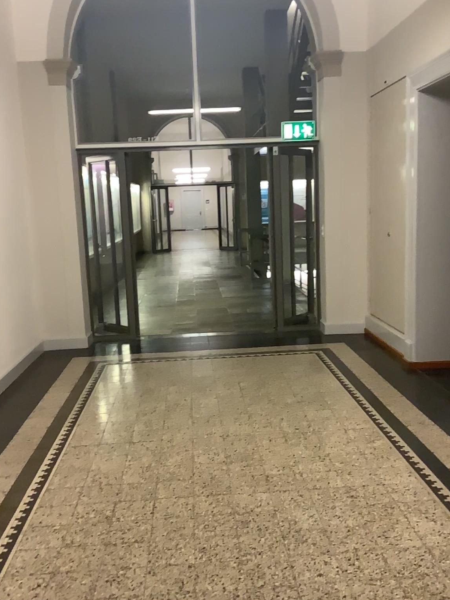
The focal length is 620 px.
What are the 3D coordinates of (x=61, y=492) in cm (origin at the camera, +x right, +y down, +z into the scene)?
(-86, 102, 332)

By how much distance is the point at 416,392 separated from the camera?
470 cm

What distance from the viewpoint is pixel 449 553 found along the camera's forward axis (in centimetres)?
264

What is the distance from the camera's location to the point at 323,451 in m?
3.76

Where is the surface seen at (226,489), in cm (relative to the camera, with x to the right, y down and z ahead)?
(1, 100, 331)

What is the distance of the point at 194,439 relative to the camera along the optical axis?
4002 millimetres

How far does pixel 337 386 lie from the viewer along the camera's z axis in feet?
16.3

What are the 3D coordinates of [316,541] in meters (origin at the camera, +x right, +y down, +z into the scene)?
(0.40, 1.06, 2.76)

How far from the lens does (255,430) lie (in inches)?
162

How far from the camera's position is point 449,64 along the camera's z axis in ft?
14.1

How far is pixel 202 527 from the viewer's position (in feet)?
9.60

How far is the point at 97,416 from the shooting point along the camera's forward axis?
4.45 meters
